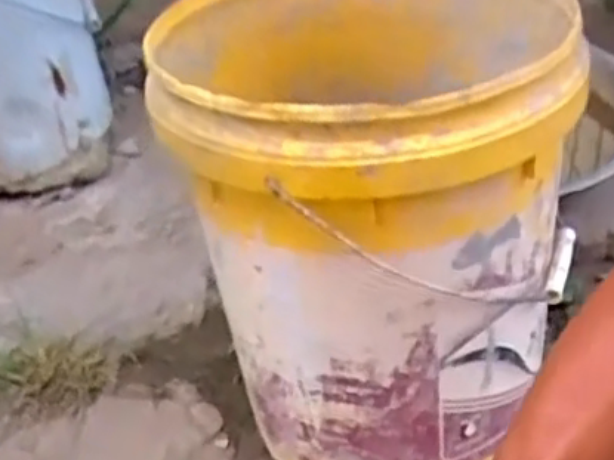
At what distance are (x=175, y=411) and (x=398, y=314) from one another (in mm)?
321

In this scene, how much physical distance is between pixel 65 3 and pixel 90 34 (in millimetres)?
105

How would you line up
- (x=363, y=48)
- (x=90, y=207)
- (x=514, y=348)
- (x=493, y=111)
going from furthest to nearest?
1. (x=90, y=207)
2. (x=363, y=48)
3. (x=514, y=348)
4. (x=493, y=111)

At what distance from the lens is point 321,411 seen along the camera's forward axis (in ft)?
2.236

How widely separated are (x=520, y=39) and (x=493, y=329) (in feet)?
0.715

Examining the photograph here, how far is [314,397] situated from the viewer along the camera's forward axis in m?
0.677

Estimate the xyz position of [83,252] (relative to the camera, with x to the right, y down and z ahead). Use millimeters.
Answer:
(-261, 28, 1066)

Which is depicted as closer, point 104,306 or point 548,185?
point 548,185

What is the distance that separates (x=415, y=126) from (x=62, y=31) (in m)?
0.712

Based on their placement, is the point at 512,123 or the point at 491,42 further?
the point at 491,42

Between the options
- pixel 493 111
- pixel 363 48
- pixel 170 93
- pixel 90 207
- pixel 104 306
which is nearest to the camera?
pixel 493 111

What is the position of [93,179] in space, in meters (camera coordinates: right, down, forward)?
(-0.276, -0.063, 1.192)

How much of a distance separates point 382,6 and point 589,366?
0.499 meters

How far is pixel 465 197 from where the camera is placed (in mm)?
546

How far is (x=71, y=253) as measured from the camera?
1.068m

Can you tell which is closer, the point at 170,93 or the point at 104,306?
the point at 170,93

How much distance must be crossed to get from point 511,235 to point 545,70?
0.120 metres

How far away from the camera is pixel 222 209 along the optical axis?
0.624 metres

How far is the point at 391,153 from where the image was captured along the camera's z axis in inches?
20.55

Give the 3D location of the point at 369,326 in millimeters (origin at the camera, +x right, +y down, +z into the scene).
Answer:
(43, 67, 608)

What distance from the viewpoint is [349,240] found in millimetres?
557

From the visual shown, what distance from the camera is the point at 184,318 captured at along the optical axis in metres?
0.961

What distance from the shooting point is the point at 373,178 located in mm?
531
